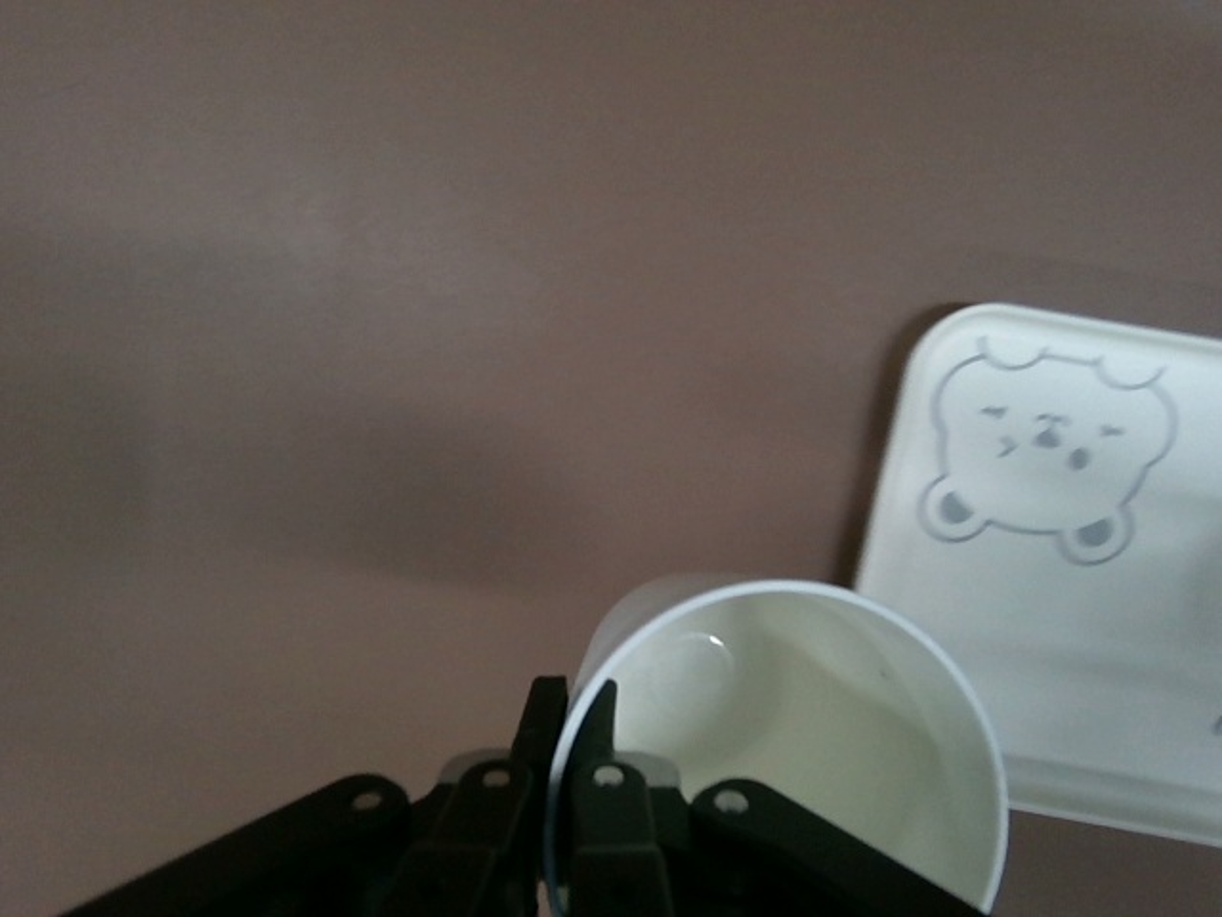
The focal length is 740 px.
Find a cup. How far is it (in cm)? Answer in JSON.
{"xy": [795, 686], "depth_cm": 19.7}
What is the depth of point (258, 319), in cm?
33.0
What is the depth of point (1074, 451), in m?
0.317
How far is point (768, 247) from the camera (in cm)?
31.2
